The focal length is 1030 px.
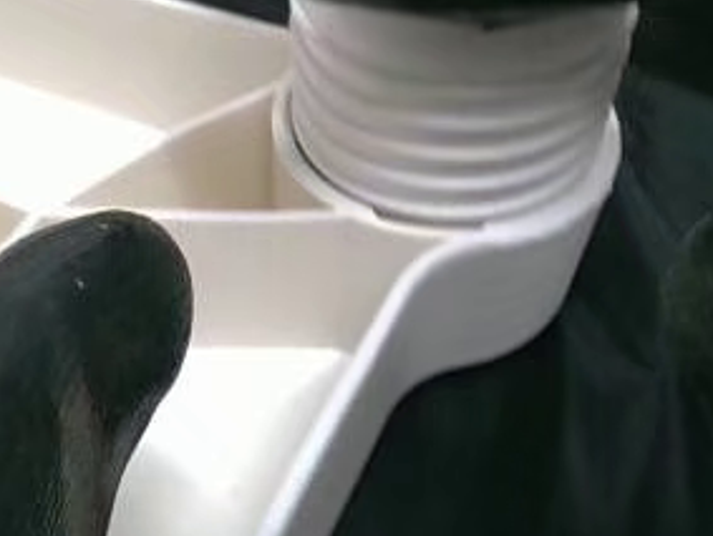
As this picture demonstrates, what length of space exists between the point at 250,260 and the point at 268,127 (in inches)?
1.23

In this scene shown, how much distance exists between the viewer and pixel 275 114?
17.8 cm

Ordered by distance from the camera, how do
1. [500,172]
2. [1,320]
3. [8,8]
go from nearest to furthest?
[1,320] < [500,172] < [8,8]

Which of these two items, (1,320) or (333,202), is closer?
(1,320)

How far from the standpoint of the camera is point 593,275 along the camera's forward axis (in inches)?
7.88

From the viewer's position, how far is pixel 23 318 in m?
0.076

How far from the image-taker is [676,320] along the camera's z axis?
10.1 cm

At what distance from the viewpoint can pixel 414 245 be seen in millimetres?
156

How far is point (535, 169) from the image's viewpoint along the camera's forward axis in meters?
0.155

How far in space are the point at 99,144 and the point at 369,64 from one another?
89 millimetres

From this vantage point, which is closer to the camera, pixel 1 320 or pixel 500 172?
pixel 1 320

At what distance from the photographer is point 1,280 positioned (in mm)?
81

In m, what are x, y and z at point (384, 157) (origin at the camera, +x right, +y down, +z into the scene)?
(0.004, -0.017, 0.153)

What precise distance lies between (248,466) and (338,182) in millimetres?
46

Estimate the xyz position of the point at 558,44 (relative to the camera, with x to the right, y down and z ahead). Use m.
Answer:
(0.027, -0.031, 0.139)

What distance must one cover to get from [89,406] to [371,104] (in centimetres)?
8.1

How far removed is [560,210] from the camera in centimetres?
16.2

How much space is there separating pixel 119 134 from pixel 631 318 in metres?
0.111

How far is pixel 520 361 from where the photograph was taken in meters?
0.186

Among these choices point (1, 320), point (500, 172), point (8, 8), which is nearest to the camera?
point (1, 320)

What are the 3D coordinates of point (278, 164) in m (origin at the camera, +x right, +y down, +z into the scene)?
(-0.014, -0.018, 0.180)

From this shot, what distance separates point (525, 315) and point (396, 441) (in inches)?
1.19
